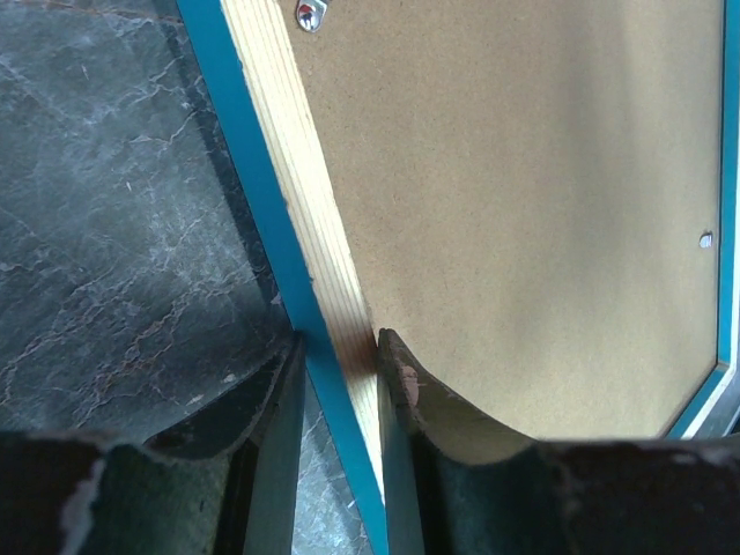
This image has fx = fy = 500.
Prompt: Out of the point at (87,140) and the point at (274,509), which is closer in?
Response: point at (274,509)

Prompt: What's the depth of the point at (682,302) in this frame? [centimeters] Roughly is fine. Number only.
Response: 34

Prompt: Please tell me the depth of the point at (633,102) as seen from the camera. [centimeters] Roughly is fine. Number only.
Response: 25

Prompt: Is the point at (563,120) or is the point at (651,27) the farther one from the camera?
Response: point at (651,27)

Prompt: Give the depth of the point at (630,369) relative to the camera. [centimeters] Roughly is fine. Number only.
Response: 29

